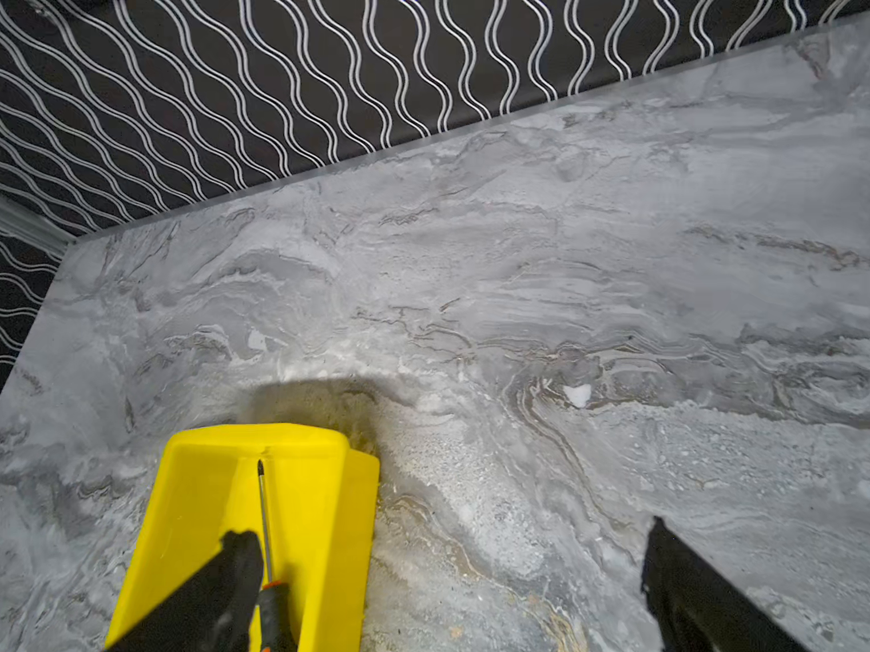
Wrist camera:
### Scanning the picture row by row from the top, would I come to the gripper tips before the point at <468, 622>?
Yes

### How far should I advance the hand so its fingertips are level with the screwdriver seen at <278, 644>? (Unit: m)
Approx. 0.098 m

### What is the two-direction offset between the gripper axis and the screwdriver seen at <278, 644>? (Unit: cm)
13.1 cm left, 23.6 cm down

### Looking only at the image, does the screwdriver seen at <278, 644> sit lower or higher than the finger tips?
Lower

